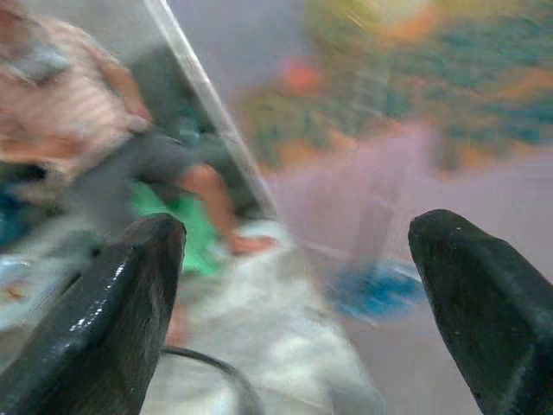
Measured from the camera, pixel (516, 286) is 6.2 centimeters away.
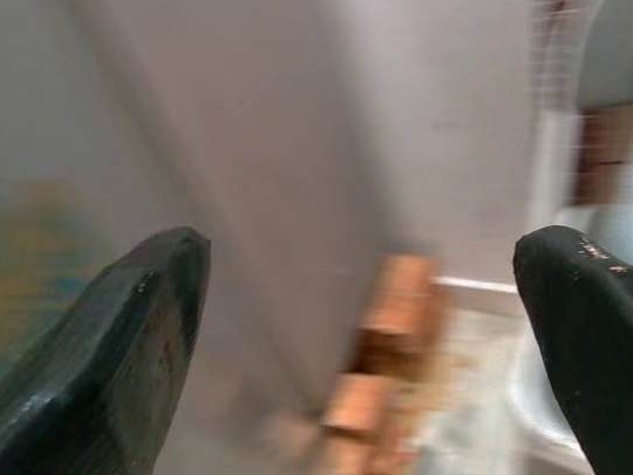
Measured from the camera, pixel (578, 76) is 49.2 centimeters away.
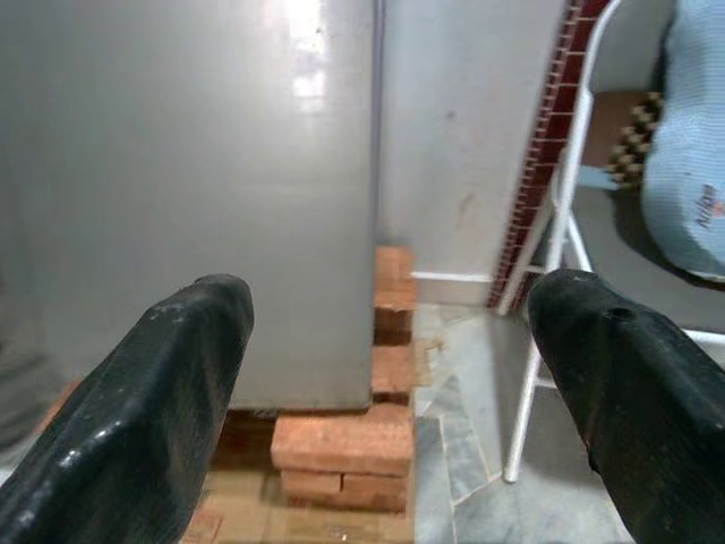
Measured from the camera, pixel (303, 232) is 50.2 centimeters away.
